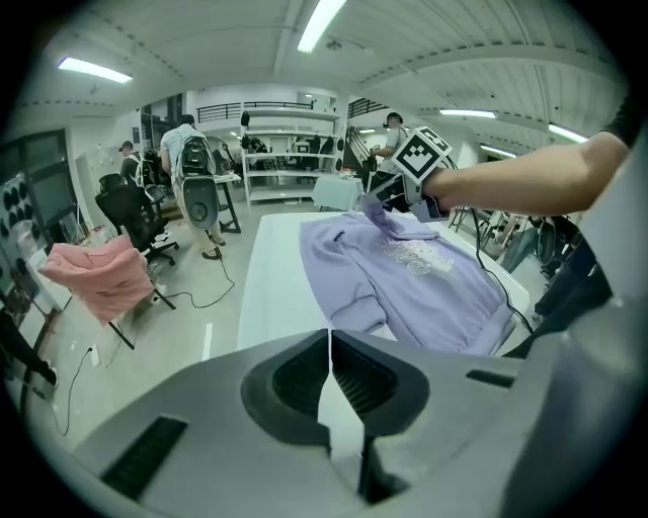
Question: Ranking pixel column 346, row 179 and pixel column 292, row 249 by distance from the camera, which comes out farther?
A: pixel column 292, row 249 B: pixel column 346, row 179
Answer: B

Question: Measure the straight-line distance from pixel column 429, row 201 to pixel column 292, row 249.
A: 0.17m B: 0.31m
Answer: B

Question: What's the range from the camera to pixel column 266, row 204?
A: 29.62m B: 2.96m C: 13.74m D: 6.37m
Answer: B

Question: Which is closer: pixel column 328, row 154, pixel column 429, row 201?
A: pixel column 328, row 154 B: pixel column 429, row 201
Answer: B

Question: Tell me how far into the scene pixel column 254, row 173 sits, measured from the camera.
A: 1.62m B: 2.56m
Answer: B

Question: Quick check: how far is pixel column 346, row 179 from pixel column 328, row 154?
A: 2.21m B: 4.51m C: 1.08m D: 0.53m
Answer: C

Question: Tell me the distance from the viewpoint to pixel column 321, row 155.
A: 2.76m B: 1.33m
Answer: A

